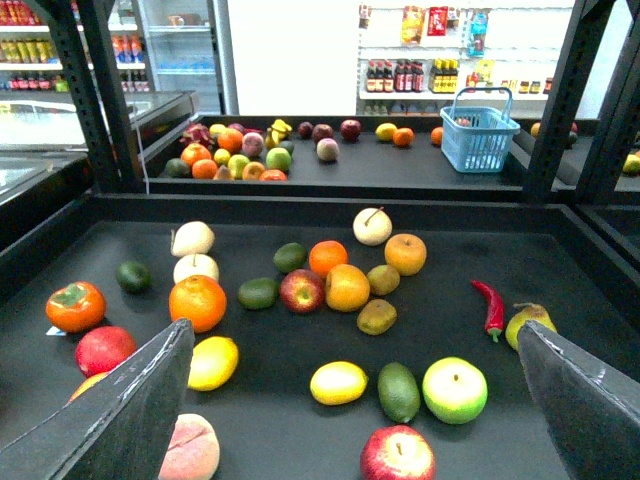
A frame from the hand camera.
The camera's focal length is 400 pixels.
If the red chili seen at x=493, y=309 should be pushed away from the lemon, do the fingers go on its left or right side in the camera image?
Left.
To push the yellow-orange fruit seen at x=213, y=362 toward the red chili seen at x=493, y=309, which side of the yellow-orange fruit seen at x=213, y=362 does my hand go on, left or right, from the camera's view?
Left.
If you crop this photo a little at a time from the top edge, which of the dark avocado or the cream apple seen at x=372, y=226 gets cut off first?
The cream apple.
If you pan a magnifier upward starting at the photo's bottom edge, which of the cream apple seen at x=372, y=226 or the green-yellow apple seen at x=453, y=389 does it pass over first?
The green-yellow apple.
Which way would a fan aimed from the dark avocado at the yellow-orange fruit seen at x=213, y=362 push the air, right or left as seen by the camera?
Left.
